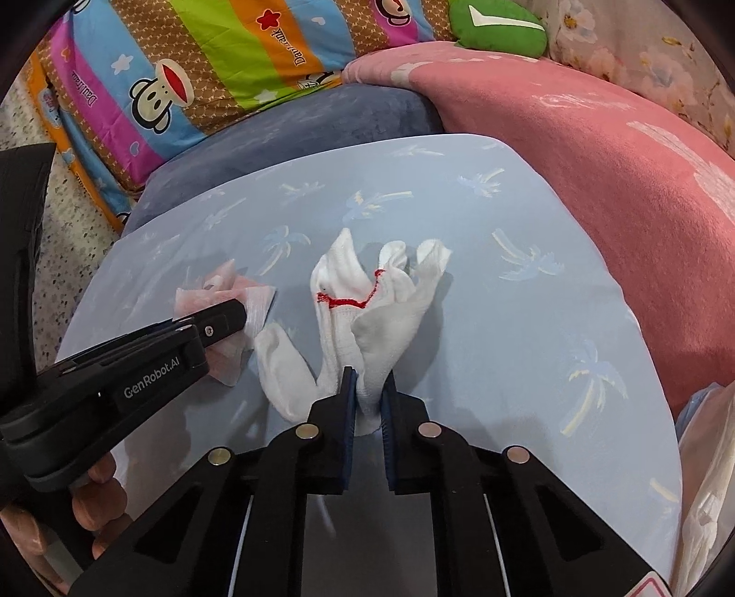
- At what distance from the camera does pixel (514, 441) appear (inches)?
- 3.8 inches.
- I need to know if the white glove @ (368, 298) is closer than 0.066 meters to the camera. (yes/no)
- No.
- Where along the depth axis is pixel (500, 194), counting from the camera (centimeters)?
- 19.0 centimeters.
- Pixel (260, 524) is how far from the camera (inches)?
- 1.7 inches.
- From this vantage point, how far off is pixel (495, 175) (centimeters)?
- 20.6 centimeters.
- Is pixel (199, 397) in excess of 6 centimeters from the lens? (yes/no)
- Yes.
